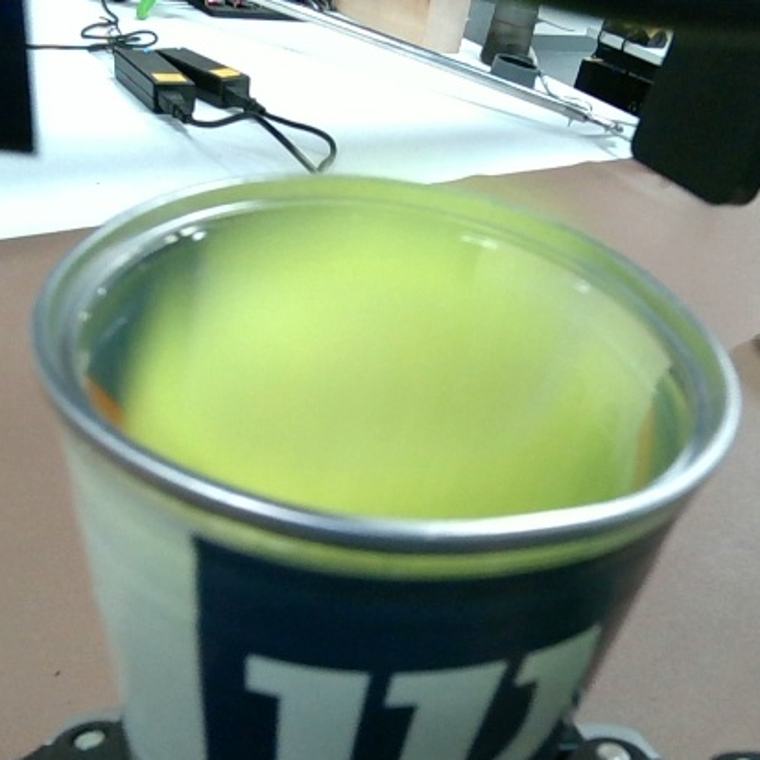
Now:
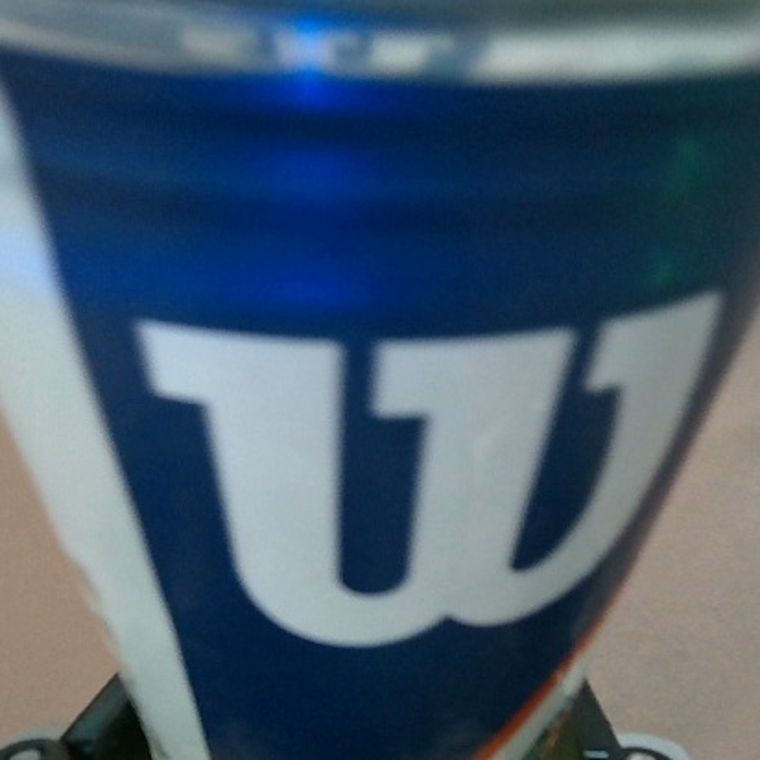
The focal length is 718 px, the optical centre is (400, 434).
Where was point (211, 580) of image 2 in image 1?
moved
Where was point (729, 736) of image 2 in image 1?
out of view
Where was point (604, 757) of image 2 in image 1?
on the gripper
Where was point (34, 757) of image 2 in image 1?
on the gripper
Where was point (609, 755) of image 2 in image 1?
on the gripper
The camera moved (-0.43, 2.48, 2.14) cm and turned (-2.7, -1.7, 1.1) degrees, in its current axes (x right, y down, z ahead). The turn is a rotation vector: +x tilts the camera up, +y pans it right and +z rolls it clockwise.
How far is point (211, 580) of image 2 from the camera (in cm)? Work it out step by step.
In image 1: it moved, so can't triangulate
Depth: about 8.5 cm
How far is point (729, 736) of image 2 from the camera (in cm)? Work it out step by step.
In image 1: out of view, so can't triangulate
Depth: about 23.6 cm
